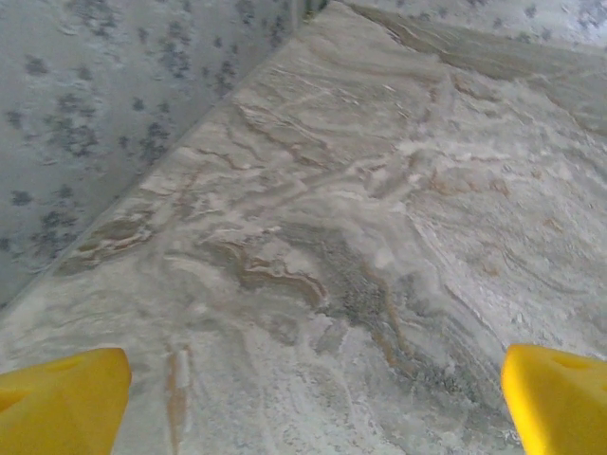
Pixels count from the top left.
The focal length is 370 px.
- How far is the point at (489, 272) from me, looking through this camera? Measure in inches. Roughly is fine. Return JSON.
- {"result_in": 9}
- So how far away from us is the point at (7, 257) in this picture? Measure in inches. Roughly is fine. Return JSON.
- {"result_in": 10}
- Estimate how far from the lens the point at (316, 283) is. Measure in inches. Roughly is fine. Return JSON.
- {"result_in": 9}
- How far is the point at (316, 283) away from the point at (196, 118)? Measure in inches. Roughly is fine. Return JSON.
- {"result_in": 10}
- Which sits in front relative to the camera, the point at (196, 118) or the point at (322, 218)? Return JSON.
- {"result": "point at (322, 218)"}
